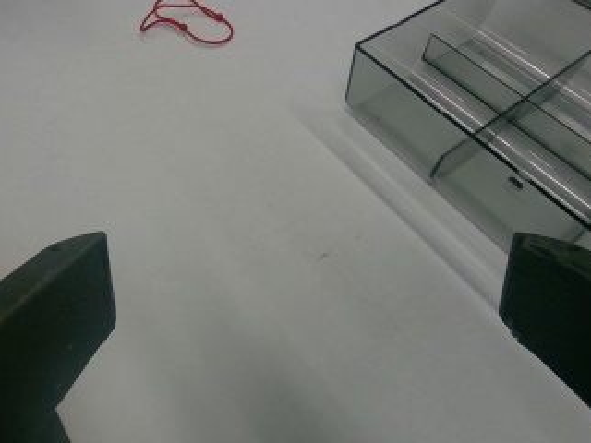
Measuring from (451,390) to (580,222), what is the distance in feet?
0.251

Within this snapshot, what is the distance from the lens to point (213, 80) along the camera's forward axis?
231 mm

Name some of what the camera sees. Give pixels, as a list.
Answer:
- clear plastic box [529,111]

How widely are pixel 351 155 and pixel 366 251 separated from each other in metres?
0.055

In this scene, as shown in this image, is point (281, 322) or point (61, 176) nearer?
point (281, 322)

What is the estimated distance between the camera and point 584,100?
0.237 m

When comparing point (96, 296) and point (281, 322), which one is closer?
point (96, 296)

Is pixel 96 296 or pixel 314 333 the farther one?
pixel 314 333

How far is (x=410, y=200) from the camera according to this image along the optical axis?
199mm

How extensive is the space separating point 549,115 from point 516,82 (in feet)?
0.098

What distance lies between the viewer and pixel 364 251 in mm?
184

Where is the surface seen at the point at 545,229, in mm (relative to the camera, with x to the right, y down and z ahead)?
(96, 3, 160)

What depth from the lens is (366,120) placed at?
0.214 metres

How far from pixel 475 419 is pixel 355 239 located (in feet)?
0.276

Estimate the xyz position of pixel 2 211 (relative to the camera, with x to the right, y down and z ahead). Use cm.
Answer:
(-13.9, -0.5, 18.1)

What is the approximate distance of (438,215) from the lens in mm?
196

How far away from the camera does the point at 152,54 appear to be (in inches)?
9.41

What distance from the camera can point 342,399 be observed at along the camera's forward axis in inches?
6.03
